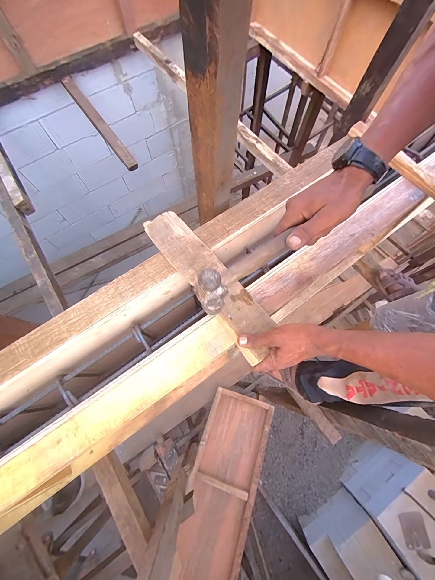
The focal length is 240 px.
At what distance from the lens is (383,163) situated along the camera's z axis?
0.29 m

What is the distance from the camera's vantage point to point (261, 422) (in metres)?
1.55

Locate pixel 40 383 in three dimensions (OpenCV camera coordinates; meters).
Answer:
(-0.345, 0.182, 0.466)

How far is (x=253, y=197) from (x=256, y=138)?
69.0 centimetres

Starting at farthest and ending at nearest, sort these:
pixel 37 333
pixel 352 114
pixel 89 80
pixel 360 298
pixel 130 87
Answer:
pixel 360 298, pixel 130 87, pixel 89 80, pixel 352 114, pixel 37 333

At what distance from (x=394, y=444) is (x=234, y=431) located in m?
1.32

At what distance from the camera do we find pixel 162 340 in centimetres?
47.7

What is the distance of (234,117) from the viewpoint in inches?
13.91

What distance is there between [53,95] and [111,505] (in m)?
1.88

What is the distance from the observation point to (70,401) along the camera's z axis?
1.428 ft

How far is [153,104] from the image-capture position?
1696 millimetres

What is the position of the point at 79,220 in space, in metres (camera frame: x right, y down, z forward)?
(-1.188, -0.604, 2.062)

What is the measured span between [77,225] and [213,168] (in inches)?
81.97

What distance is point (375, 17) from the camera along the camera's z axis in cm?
93.2

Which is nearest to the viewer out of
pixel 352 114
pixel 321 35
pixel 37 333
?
pixel 37 333

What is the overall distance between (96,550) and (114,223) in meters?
2.33

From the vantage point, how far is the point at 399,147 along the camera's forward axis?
29.0 centimetres

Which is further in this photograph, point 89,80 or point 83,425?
point 89,80

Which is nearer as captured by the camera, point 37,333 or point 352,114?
point 37,333

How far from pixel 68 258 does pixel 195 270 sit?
1790mm

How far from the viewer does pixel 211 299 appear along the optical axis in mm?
286

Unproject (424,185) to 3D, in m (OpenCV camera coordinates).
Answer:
(0.444, -0.223, 0.512)
